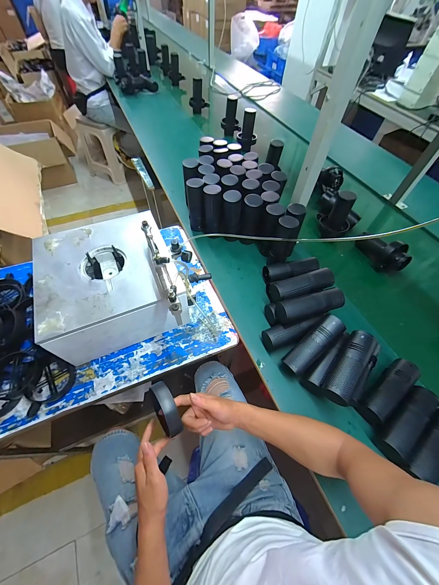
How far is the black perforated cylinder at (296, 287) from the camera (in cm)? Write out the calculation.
Opposite edges: (268, 295), (333, 275)
Physical size ≈ 17.9 cm
Size in pixels = √((333 - 268)² + (295 - 275)²) = 68 px
Focal length ≈ 230 px
Distance = focal length × physical size / size in pixels = 230 × 17.9 / 68 = 60.5 cm
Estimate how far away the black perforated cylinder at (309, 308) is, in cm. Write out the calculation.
Opposite edges: (276, 315), (344, 297)
Physical size ≈ 17.7 cm
Size in pixels = √((344 - 276)² + (315 - 297)²) = 70 px
Distance = focal length × physical size / size in pixels = 230 × 17.7 / 70 = 58.2 cm
